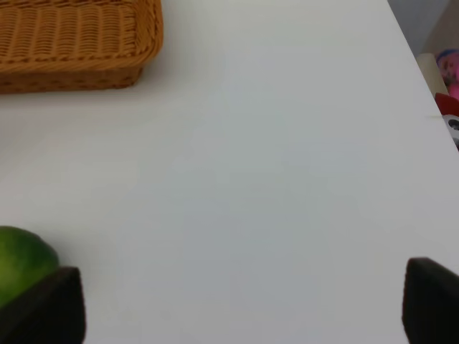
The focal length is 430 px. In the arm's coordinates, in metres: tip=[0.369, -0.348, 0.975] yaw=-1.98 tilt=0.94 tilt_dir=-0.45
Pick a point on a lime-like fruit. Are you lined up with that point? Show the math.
Lime-like fruit: pixel (21, 266)
Spot straight below the gripper: below the picture
Gap right in the picture: about -0.145 m
Gap up in the picture: about 0.073 m
Picture right, in the arm's axes = (cos(yaw), sin(yaw)) = (cos(-1.98), sin(-1.98)) = (-0.398, -0.917)
Picture up, in the arm's axes = (-sin(yaw), cos(yaw)) = (0.917, -0.398)
Move = gap right * picture right + gap up * picture up = -0.145 * (-0.398, -0.917) + 0.073 * (0.917, -0.398) = (0.125, 0.104) m
Target = tip + move = (0.369, -0.348) + (0.125, 0.104) = (0.494, -0.244) m
Length of the move = sqrt(0.125^2 + 0.104^2) = 0.163 m
Lined up (within 0.02 m)? 0.163 >= 0.02, so no
